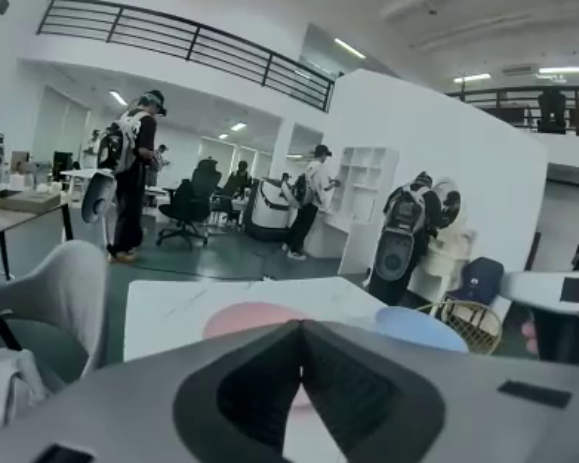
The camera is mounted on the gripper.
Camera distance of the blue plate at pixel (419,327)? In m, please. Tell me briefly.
It's about 0.55 m away.
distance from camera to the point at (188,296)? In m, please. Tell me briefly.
0.50 m or so.
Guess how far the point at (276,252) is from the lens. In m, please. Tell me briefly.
3.28 m from the camera.
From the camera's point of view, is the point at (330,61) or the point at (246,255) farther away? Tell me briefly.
I think the point at (330,61).
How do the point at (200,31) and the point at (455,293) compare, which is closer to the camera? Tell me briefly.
The point at (455,293), I think.
